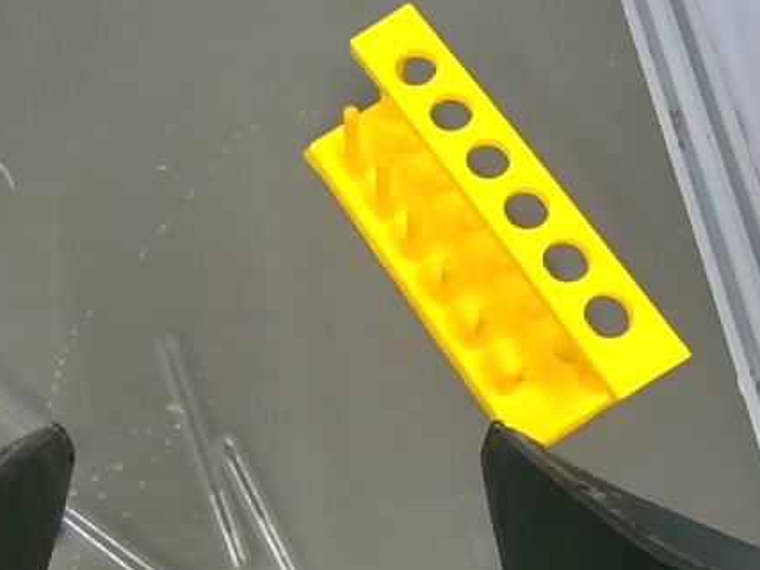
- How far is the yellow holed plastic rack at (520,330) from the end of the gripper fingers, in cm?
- 28.5 centimetres
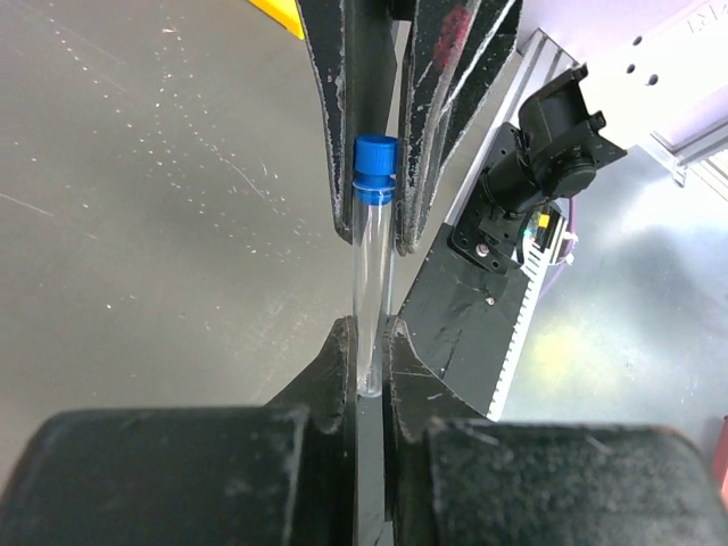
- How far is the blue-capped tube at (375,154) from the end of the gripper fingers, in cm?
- 6.1 centimetres
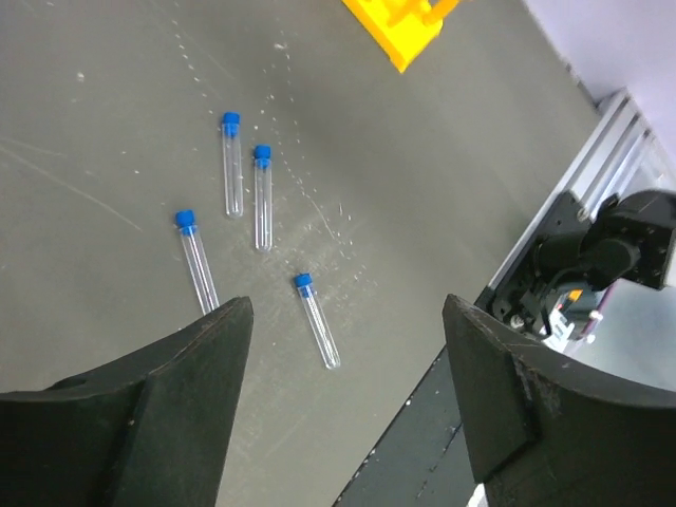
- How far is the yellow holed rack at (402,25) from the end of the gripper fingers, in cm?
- 36.5 centimetres
